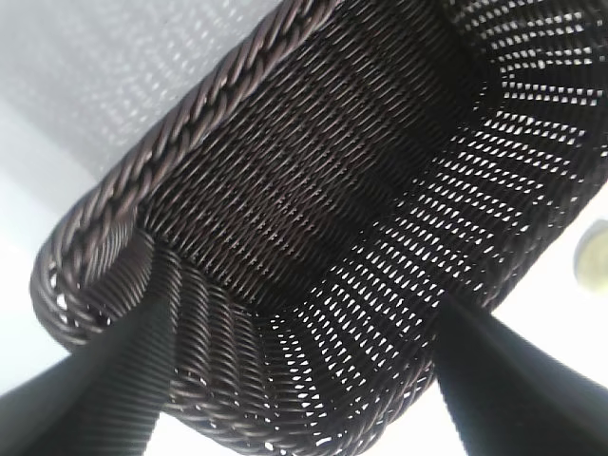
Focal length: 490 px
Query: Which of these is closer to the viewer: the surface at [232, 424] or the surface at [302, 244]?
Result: surface at [232, 424]
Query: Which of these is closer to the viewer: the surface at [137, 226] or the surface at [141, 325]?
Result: surface at [141, 325]
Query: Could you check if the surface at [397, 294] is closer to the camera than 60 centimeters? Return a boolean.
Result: true
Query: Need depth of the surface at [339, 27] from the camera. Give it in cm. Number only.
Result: 29.9
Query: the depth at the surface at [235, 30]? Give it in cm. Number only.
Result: 27.9
